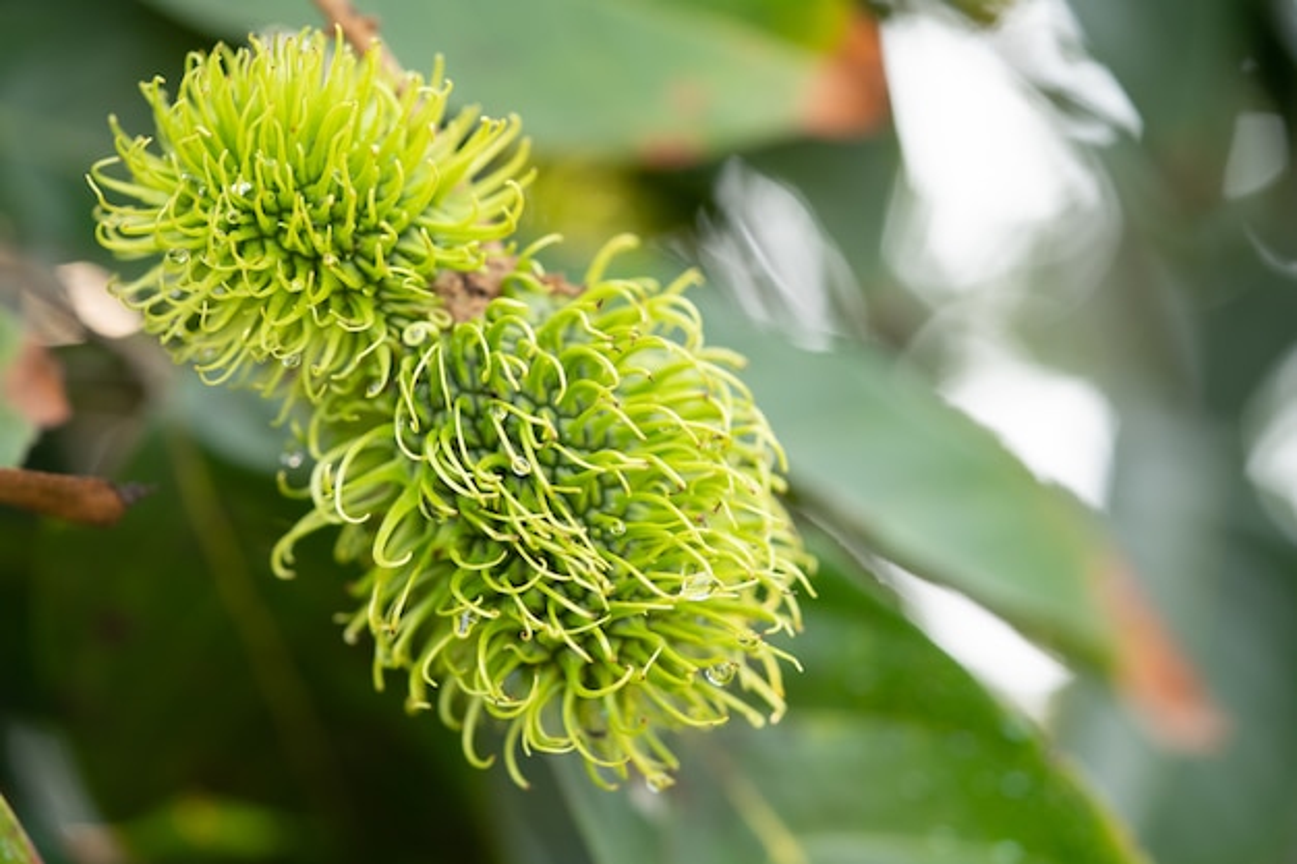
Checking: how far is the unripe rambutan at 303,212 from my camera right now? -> 247 millimetres
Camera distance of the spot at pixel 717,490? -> 260 millimetres
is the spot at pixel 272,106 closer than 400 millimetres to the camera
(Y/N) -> Y
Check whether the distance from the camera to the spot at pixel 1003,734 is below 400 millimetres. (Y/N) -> Y
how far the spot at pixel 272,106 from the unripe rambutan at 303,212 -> 11 millimetres
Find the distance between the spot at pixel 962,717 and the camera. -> 314 millimetres
